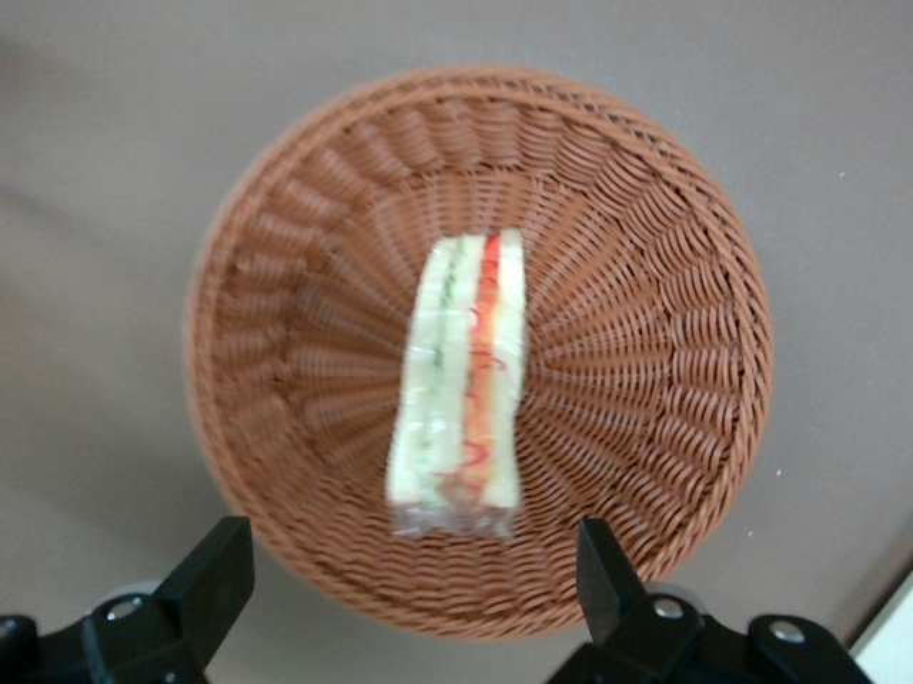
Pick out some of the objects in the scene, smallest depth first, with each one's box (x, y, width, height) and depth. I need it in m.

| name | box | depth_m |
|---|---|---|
| wrapped sandwich | [387, 229, 138, 307] | 0.215 |
| brown wicker basket | [187, 67, 585, 571] | 0.309 |

